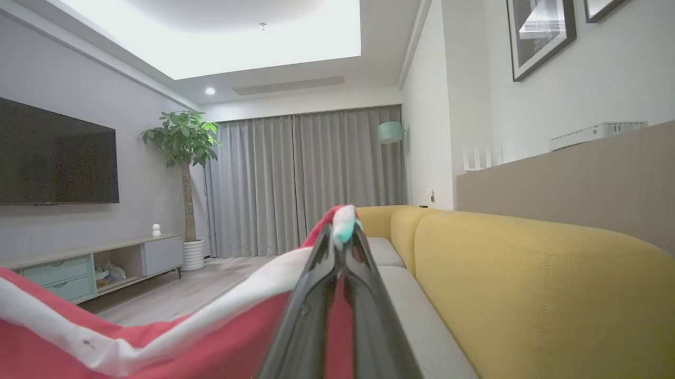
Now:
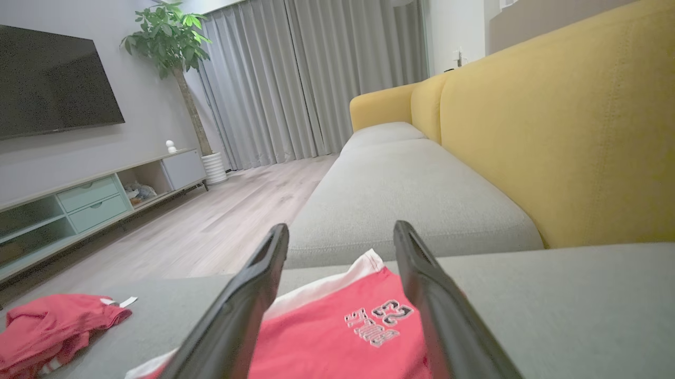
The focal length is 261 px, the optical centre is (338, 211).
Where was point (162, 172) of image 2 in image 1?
[139, 256]
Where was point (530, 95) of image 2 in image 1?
[483, 280]
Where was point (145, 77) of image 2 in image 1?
[153, 164]
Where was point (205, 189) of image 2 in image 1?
[178, 276]
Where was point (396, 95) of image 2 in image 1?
[378, 213]
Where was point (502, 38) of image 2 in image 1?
[465, 196]
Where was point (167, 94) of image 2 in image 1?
[168, 181]
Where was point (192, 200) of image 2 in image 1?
[161, 287]
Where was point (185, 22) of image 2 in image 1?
[204, 127]
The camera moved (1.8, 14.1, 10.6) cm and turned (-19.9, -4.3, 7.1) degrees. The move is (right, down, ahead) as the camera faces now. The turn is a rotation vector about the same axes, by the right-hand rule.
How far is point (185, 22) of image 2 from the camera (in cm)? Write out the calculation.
Match in image 1: (204, 127)
Lens distortion: too large to triangulate
Depth ~ 279.3 cm
